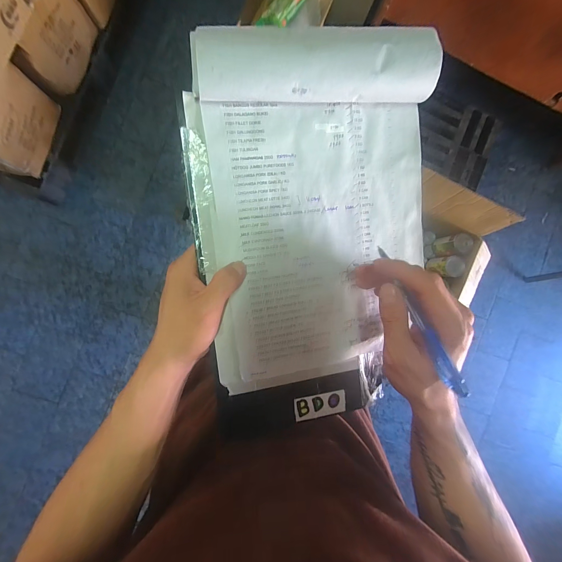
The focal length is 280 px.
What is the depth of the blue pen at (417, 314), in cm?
23.0
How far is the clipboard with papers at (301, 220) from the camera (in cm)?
27.4
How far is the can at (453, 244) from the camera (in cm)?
105.2
